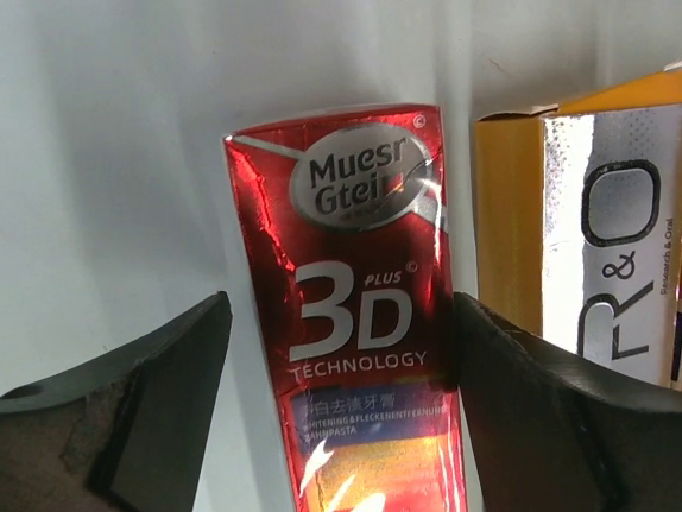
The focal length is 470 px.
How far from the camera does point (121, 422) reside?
0.08 metres

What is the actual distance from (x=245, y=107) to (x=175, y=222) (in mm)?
44

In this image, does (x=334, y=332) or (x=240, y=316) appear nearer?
(x=334, y=332)

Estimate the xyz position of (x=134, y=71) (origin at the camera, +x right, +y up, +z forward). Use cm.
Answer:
(-6.2, 5.6, 13.8)

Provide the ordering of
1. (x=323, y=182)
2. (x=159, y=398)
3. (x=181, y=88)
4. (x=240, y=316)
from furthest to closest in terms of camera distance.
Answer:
(x=240, y=316)
(x=181, y=88)
(x=323, y=182)
(x=159, y=398)

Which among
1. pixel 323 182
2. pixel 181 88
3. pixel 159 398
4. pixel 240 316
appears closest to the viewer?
pixel 159 398

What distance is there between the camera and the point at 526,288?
0.14 metres

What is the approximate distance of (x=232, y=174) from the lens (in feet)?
0.37

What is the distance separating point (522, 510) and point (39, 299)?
0.500 feet

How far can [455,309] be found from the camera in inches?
5.47

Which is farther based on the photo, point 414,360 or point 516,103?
point 516,103

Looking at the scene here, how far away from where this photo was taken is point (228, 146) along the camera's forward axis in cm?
11.1

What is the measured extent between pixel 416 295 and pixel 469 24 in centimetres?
9.1

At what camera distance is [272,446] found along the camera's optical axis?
0.18 meters

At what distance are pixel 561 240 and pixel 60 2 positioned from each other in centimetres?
15.7

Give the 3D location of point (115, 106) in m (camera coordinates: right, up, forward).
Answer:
(-0.069, 0.046, 0.140)

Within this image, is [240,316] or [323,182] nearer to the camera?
[323,182]

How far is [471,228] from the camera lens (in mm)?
166

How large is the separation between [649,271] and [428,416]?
3.06 inches

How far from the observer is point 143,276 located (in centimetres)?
15.5

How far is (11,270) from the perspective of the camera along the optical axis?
148 mm

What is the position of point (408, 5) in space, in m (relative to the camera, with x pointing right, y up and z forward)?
(0.021, 0.079, 0.145)

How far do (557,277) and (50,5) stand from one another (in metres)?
0.16
